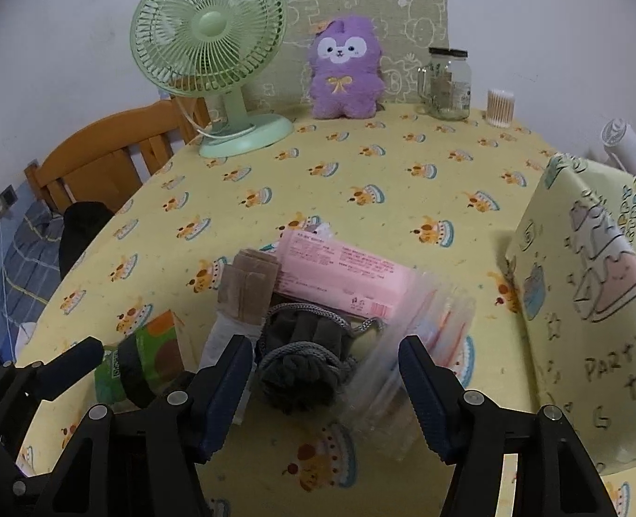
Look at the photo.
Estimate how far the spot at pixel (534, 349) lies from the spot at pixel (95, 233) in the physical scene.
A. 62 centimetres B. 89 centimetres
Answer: B
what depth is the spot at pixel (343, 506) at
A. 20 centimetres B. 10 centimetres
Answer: B
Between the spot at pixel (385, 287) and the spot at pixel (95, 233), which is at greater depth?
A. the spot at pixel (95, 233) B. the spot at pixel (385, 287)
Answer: A
